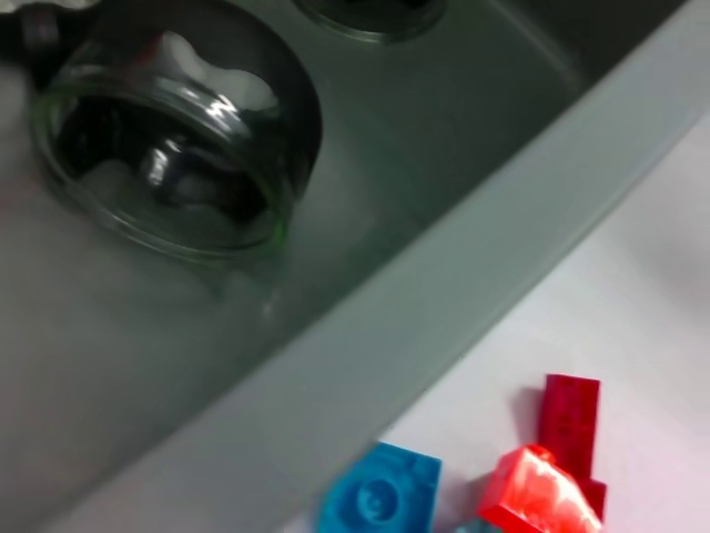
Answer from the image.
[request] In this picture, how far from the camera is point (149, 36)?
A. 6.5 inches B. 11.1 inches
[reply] A
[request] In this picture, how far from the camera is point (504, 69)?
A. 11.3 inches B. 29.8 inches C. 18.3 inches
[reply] A
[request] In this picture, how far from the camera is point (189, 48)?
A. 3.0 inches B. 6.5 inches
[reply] B
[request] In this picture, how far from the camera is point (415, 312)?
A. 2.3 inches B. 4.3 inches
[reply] A
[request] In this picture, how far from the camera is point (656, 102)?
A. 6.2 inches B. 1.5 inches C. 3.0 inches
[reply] C
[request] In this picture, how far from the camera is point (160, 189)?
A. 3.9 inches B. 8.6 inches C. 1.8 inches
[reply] B
